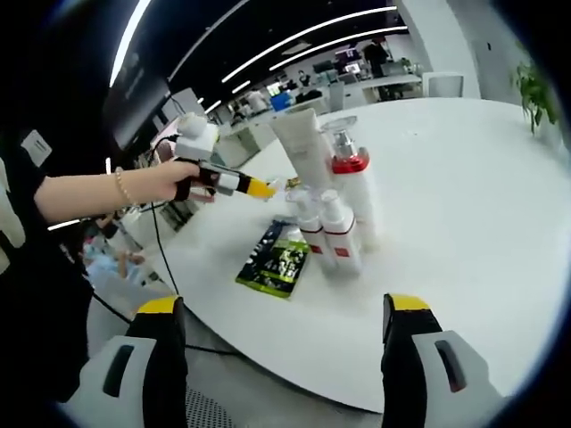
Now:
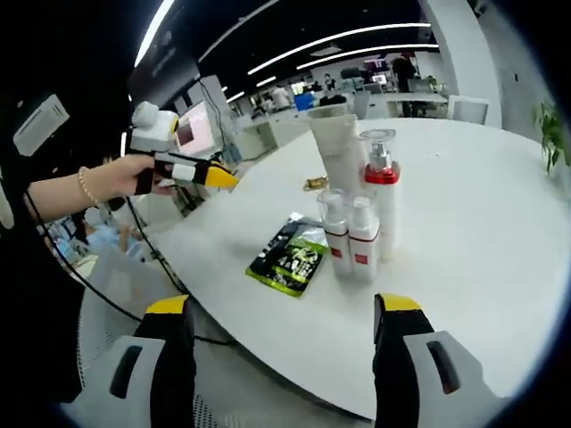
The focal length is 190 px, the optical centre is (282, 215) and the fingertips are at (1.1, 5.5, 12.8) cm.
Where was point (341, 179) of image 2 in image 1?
[310, 175]
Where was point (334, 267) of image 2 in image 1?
[319, 263]
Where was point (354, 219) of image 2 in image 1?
[326, 213]
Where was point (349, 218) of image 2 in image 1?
[320, 213]
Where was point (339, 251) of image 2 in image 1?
[318, 248]
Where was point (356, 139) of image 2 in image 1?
[317, 132]
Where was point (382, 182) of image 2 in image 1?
[350, 171]
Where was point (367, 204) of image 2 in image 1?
[334, 196]
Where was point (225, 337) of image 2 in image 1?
[227, 347]
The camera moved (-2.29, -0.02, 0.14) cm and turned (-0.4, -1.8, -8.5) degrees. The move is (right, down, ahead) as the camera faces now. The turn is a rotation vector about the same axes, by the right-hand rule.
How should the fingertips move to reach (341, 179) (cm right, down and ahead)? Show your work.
Match in image 1: (310, 175)
Lens distortion: too large to triangulate
Depth by eye ≈ 21.3 cm
Right of the camera ≈ 6.9 cm
Down from the camera ≈ -4.2 cm
Offset = (right, down, depth) - fingertips = (6.9, -4.2, 21.3) - (1.1, 5.5, 12.8) = (5.8, -9.7, 8.5) cm
Between the fingers? no
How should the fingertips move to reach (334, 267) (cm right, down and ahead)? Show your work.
Match in image 1: (319, 263)
Lens distortion: too large to triangulate
Depth by eye ≈ 23.8 cm
Right of the camera ≈ 6.8 cm
Down from the camera ≈ 6.9 cm
Offset = (right, down, depth) - fingertips = (6.8, 6.9, 23.8) - (1.1, 5.5, 12.8) = (5.7, 1.4, 11.0) cm
Between the fingers? no
